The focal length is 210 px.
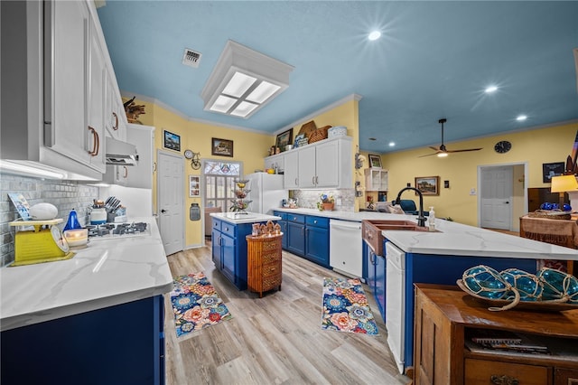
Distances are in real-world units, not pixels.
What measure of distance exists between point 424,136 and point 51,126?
24.3ft

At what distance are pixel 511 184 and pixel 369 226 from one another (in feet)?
22.7

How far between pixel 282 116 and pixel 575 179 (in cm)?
482

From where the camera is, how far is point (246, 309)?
2178 millimetres

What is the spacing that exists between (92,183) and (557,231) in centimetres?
552

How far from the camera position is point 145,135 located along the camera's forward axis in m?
2.98

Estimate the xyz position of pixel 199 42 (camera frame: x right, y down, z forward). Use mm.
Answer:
(-1007, -1675, 2303)

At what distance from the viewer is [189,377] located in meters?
1.40

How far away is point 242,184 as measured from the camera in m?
2.97

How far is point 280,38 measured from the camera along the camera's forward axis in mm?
2205

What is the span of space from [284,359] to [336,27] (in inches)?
118

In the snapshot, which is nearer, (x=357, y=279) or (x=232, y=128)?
(x=357, y=279)

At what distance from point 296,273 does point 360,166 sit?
2.08 meters

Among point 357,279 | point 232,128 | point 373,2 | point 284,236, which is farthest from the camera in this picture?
point 232,128

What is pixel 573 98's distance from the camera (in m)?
3.59

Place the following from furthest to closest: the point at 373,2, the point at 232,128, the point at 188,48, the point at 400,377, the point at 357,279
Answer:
the point at 232,128 > the point at 357,279 > the point at 188,48 > the point at 373,2 > the point at 400,377

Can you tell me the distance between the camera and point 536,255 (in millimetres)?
1216

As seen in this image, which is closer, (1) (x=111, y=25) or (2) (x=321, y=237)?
(1) (x=111, y=25)

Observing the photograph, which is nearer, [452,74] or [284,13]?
[284,13]

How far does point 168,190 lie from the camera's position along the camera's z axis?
13.4 ft

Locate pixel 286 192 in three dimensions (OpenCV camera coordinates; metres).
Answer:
(-0.06, 0.01, 5.02)

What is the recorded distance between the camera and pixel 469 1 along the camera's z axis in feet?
5.76

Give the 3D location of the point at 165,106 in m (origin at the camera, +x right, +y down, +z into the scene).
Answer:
(-2.37, -1.65, 3.94)
